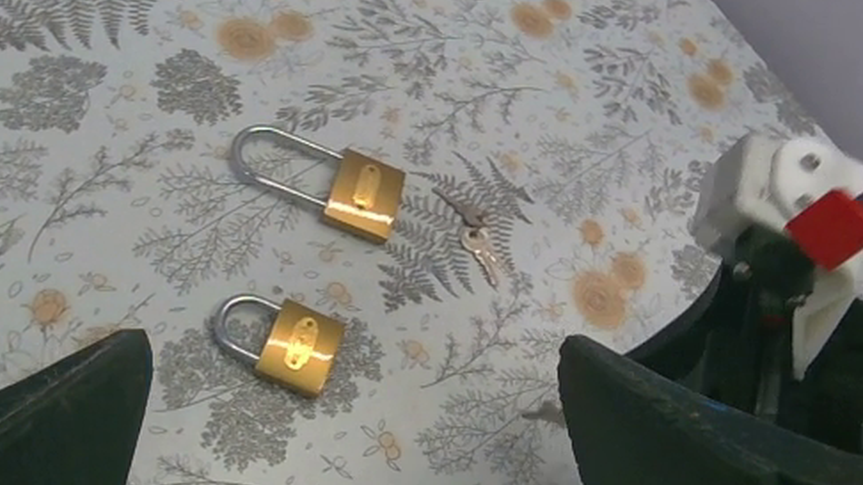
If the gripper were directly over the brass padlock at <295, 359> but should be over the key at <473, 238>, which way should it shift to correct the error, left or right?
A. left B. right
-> B. right
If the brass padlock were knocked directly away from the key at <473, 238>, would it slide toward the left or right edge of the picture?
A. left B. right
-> A. left
